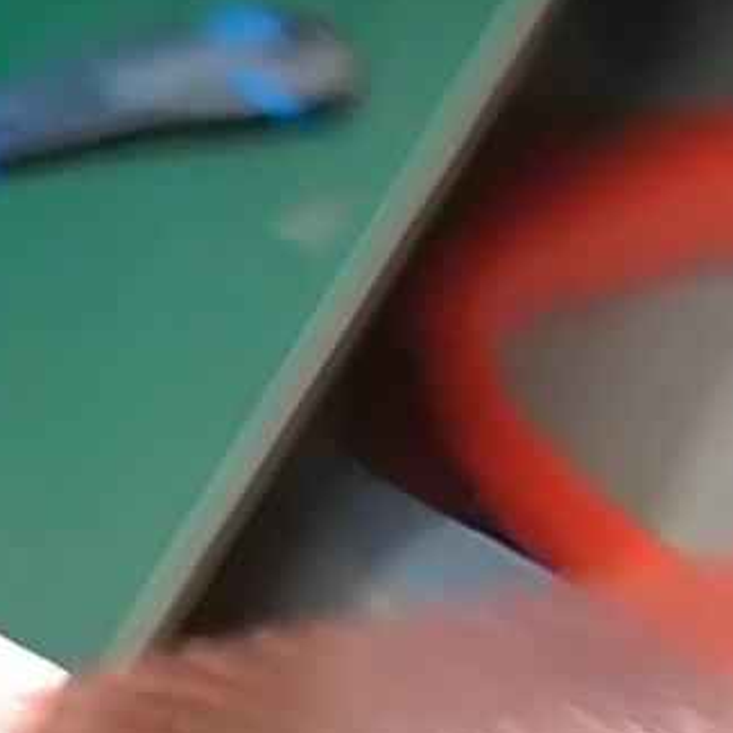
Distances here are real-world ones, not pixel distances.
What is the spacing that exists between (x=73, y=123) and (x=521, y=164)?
69.3 cm

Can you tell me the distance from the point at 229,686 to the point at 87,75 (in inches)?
8.83

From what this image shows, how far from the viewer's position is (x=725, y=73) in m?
1.535

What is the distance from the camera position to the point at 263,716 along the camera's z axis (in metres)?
0.392

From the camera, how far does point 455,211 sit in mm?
1202

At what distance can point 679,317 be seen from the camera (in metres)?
1.220

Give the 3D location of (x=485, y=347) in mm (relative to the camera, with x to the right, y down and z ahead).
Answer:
(104, -17, 1258)

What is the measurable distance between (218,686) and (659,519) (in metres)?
0.938

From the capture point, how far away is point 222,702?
0.391 meters

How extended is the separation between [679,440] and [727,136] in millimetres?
282

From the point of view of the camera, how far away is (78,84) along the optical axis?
50.5cm

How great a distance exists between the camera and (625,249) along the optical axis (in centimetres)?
119.4

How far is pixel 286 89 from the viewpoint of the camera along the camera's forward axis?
19.53 inches

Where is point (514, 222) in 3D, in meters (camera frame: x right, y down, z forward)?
(0.123, -0.119, 1.195)

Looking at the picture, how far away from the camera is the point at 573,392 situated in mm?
1256

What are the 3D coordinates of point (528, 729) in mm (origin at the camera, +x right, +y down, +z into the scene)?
(47, 105, 416)

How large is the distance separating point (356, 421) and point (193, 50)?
63.6 cm

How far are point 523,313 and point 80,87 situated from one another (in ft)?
2.538
